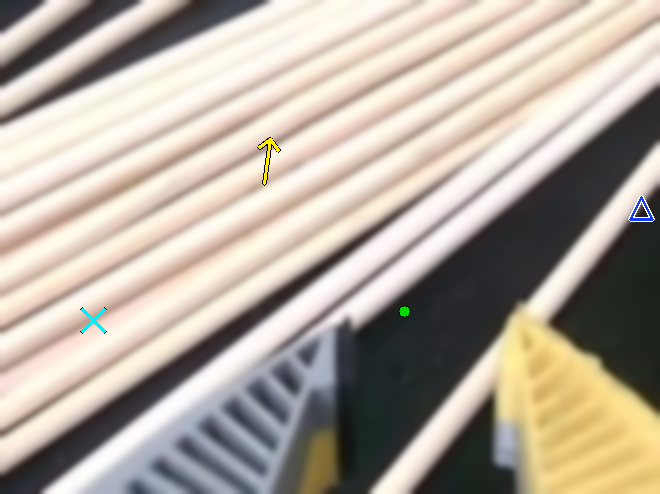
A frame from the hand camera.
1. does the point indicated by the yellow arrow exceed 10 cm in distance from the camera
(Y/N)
Y
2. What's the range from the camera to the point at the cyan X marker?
18.6 cm
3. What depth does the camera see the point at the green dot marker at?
18.6 cm
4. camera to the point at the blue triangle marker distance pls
19.2 cm
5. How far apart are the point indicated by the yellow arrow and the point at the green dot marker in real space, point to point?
4.3 cm
